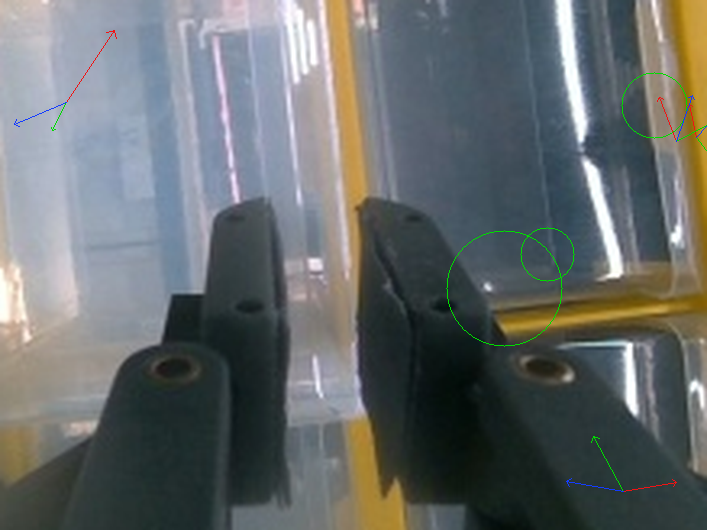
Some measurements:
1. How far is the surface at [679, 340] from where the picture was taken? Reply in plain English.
7.7 inches or so.
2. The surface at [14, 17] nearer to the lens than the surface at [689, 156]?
yes
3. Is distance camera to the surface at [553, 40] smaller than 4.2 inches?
no
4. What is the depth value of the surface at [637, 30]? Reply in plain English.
Looks like 7.6 inches.
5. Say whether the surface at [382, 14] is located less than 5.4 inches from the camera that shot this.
no
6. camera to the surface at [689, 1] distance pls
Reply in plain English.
Somewhere near 7.4 inches.
